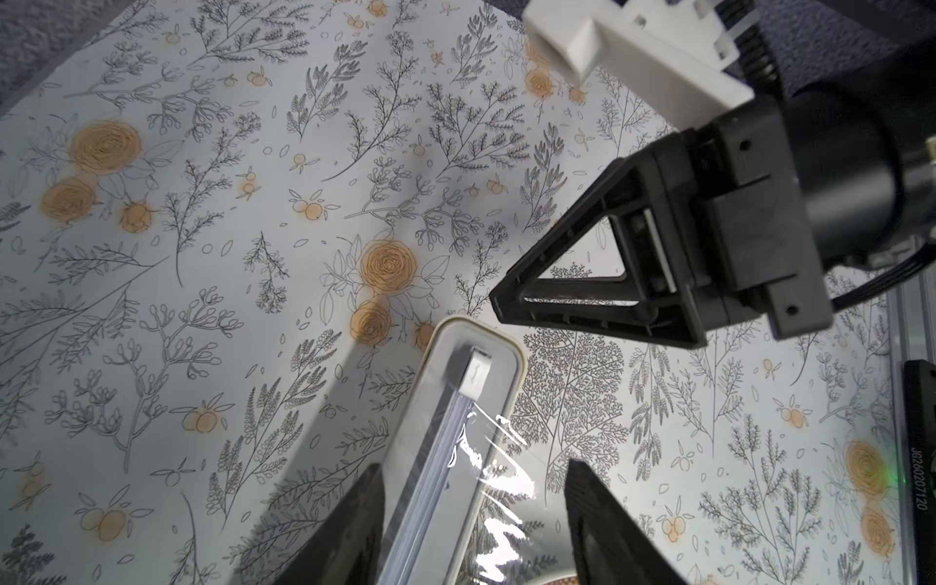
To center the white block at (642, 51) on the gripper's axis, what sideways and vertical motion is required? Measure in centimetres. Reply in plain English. Go 5.9 centimetres right and 10.6 centimetres up.
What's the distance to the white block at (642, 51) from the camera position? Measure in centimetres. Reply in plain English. It's roughly 11.5 centimetres from the lens.
